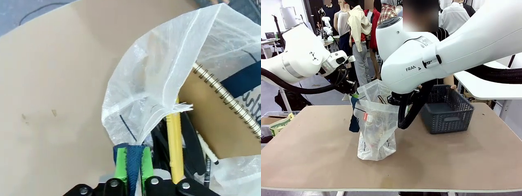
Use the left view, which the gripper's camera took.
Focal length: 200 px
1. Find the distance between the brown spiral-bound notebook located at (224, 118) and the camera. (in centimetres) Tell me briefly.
The brown spiral-bound notebook located at (224, 118) appears at a camera distance of 18.9 cm.
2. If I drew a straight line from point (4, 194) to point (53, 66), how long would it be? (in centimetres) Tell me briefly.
The straight-line distance between point (4, 194) and point (53, 66) is 25.8 cm.
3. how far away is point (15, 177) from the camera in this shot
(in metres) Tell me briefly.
From the viewpoint of this photo, point (15, 177) is 0.300 m away.
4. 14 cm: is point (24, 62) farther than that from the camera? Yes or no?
Yes
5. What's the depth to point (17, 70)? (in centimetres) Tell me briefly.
The distance between the lens and point (17, 70) is 32.6 cm.
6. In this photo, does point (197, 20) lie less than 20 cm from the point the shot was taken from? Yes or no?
Yes
